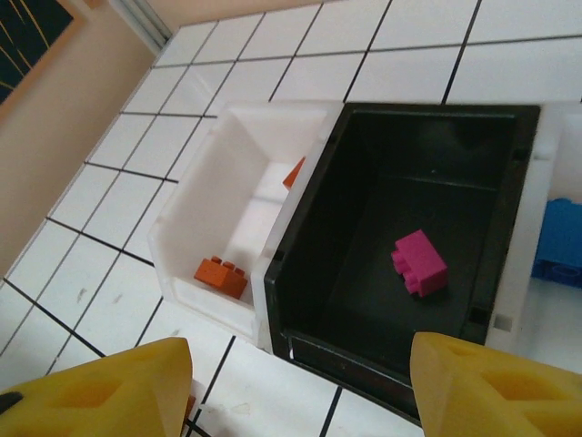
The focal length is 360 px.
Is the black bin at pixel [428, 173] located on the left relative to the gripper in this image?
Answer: no
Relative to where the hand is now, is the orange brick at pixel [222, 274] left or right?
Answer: left
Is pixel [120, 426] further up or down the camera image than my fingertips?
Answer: down
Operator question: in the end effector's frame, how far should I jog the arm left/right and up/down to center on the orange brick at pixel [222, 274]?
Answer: 2.3 inches to the left, 3.8 inches down
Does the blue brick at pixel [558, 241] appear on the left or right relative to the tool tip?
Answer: right
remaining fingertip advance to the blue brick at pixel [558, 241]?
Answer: roughly 4.2 inches
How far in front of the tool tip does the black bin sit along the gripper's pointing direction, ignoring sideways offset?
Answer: roughly 7.8 inches
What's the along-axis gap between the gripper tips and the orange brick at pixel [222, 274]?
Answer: roughly 6.9 inches
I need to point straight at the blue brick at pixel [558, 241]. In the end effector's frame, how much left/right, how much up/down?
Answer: 5.8 inches to the right, 1.0 inches down
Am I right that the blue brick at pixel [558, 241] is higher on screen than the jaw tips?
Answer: yes
